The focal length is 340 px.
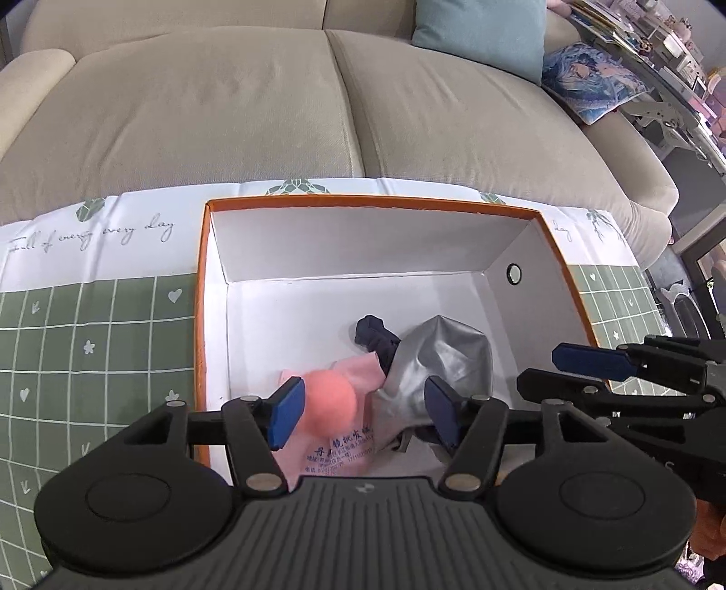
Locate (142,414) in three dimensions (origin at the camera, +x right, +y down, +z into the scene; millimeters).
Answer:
(-190, 95, 234)

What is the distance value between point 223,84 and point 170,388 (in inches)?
19.19

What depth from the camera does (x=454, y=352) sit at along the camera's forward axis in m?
0.293

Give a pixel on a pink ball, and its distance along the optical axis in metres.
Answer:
[330,400], 0.235 metres

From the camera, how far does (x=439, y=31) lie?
0.633 metres

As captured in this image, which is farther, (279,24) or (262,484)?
(279,24)

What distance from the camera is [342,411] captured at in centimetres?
23.7

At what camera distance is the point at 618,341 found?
39.9 cm

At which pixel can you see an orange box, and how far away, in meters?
(202,291), 0.184 meters

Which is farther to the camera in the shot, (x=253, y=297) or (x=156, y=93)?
(x=156, y=93)

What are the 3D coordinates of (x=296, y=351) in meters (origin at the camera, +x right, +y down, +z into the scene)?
(-0.060, 0.042, 0.293)

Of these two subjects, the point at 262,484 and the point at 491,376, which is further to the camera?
the point at 491,376

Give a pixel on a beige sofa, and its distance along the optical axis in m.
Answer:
(272, 91), 0.458 m

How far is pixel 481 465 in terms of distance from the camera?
0.065 meters

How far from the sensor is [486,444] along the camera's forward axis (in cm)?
7.3

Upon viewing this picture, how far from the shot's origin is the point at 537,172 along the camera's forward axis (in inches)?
20.89

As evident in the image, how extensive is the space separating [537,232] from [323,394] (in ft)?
0.798

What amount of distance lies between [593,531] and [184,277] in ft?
1.128

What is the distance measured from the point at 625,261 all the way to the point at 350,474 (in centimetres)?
60.4

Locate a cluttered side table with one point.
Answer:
(671, 46)

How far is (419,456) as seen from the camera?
27.2 centimetres

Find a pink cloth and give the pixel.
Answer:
(349, 447)
